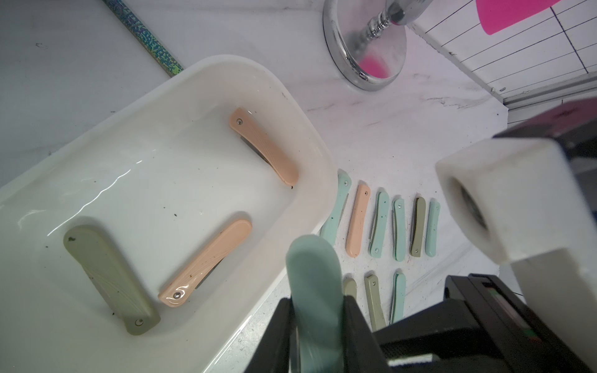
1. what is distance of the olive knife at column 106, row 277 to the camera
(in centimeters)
16.7 centimeters
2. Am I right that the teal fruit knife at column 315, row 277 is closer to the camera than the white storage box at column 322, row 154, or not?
Yep
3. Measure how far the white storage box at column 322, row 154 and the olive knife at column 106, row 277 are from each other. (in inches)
8.1 inches
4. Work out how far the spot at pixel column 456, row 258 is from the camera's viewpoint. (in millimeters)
462 millimeters
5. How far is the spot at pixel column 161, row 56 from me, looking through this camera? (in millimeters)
192 millimeters
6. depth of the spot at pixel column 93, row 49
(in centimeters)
17.3 centimeters
